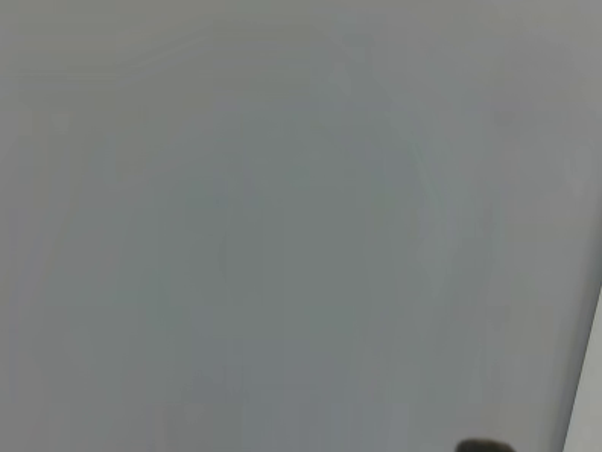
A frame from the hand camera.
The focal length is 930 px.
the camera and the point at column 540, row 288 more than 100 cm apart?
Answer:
nope
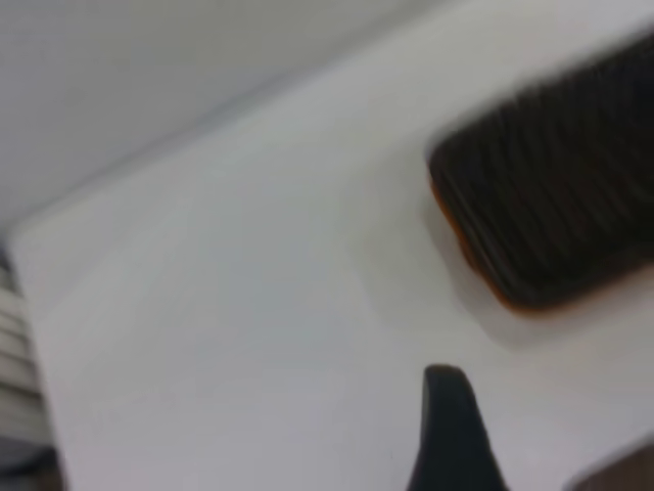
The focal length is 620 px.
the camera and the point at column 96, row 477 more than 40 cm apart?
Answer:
yep
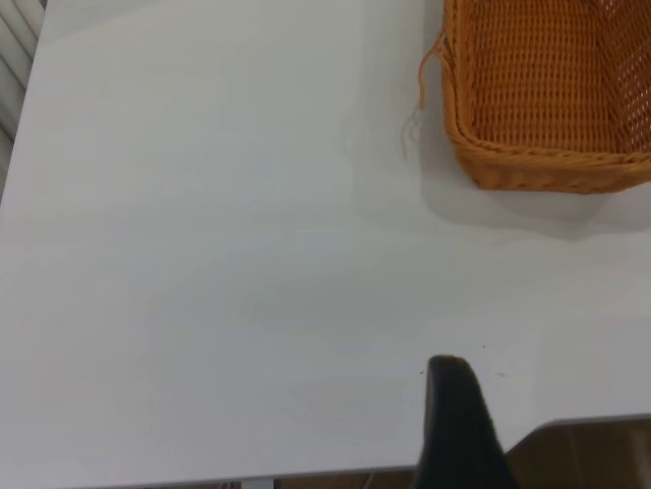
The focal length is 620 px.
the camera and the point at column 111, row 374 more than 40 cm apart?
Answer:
yep
